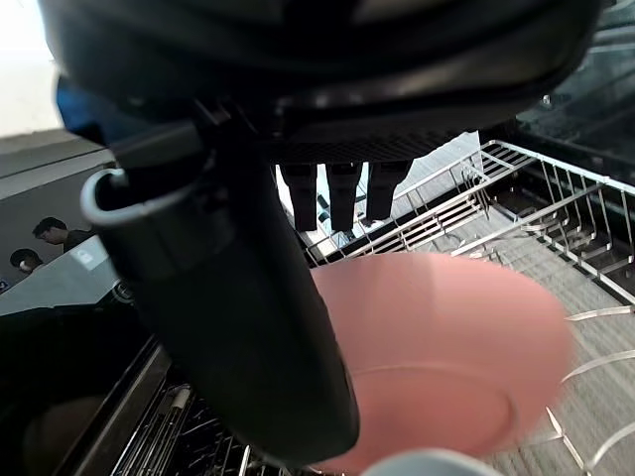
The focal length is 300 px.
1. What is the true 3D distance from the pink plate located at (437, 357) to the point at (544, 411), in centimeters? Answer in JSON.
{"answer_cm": 6.3}
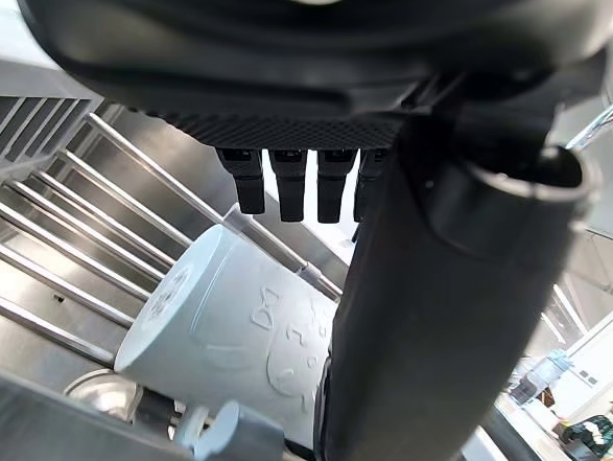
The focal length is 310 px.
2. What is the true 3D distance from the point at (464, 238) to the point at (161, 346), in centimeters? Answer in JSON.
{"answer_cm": 10.6}
